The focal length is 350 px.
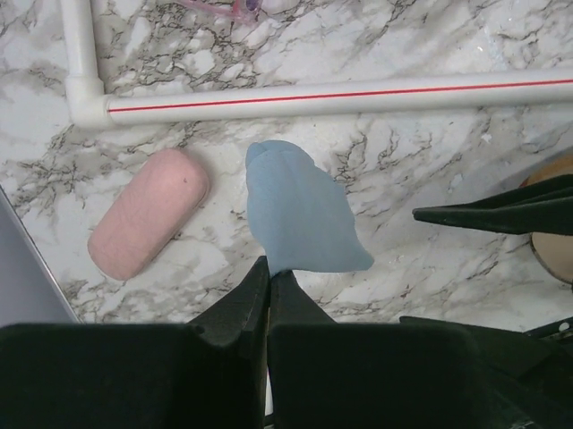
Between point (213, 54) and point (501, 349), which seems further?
point (213, 54)

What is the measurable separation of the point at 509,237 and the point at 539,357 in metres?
0.17

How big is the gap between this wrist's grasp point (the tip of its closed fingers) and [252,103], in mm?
192

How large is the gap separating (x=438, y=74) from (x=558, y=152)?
0.380 ft

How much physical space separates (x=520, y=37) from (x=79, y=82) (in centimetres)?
38.4

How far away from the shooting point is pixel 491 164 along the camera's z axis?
0.29 meters

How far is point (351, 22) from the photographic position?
29.6 centimetres

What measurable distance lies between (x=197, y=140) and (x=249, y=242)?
114 mm

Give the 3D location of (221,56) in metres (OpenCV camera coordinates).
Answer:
(-0.063, -0.151, 0.325)

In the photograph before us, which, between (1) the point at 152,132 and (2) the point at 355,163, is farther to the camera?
(1) the point at 152,132

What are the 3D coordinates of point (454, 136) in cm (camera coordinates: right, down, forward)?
(14.0, -7.0, 29.7)

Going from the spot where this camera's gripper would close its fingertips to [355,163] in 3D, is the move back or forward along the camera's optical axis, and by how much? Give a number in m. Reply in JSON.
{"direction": "forward", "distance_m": 0.169}

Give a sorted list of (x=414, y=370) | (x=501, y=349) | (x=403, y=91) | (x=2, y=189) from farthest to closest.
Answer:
(x=2, y=189) > (x=403, y=91) > (x=501, y=349) > (x=414, y=370)

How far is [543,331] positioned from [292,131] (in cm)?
29.0

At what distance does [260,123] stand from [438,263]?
8.25 inches

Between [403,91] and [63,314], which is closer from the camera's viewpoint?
[403,91]

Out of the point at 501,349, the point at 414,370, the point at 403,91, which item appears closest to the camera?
the point at 414,370

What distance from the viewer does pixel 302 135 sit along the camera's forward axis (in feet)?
1.06

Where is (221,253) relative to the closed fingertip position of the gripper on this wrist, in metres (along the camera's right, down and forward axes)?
(-0.064, 0.017, 0.216)

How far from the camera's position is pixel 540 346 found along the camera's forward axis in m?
0.16

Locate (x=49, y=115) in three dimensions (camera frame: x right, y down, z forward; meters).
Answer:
(-0.261, -0.112, 0.377)

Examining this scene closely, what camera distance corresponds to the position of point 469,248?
312 mm

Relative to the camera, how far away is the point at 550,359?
0.15 meters

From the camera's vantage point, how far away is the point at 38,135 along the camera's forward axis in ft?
1.26

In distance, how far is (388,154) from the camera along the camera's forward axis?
0.31 metres

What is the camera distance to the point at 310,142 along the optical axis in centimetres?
32.4

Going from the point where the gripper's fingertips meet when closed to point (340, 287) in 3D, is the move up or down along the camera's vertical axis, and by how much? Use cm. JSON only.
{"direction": "down", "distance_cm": 4.8}
